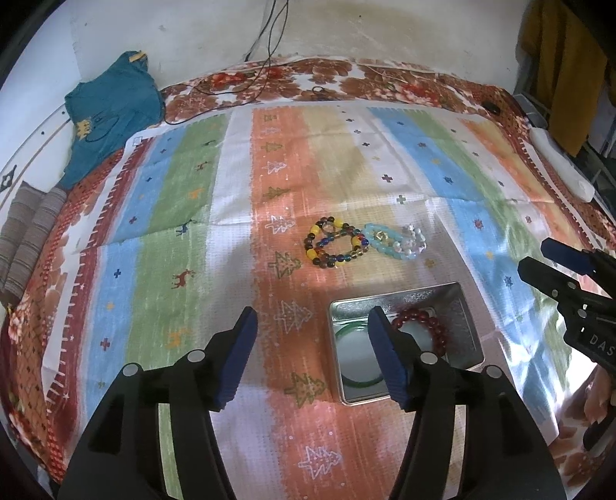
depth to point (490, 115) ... 62.8 centimeters.
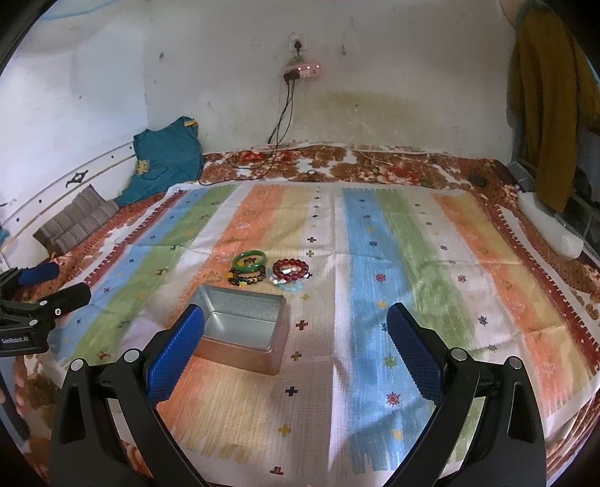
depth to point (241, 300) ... 33.4 centimeters.
